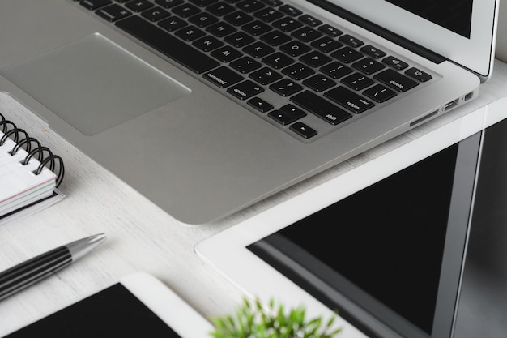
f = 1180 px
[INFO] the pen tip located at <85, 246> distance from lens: 0.663m.
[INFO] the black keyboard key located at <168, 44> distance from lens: 0.835m.
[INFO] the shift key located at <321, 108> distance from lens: 0.756m.
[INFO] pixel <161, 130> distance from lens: 0.745m.
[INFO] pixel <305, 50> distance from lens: 0.819m.
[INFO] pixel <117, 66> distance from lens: 0.817m.
